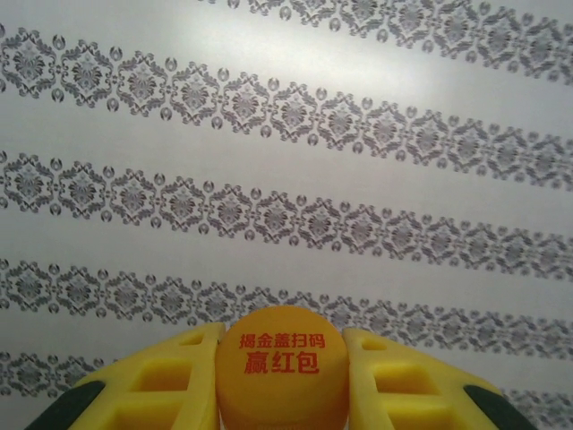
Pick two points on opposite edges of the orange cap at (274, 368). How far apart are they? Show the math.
Actual span ~ 2.8 cm
Edges: (216, 368), (347, 368)
Span in the image = 347 - 216 = 131 px
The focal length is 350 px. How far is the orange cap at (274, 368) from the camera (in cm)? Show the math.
Depth = focal length * actual span / span in the image = 350 * 2.8 / 131 = 7.5 cm
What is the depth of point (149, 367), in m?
0.074
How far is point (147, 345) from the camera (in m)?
0.488
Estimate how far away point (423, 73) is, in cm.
43.7
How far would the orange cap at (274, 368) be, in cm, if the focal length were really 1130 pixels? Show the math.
Depth = focal length * actual span / span in the image = 1130 * 2.8 / 131 = 24.2 cm
